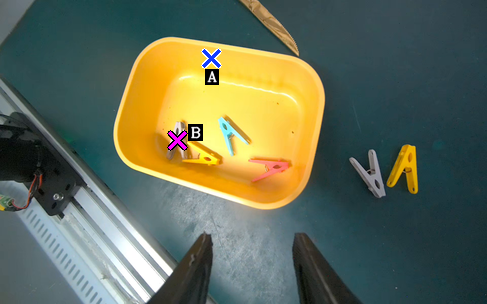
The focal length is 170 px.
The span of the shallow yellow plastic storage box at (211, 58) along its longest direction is 25.1 cm.
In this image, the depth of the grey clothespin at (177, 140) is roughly 26.5 cm.
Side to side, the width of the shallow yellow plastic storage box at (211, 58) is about 17.3 cm.
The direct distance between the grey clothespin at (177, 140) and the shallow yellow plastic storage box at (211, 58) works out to 12.5 cm.
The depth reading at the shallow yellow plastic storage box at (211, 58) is 24.7 cm.
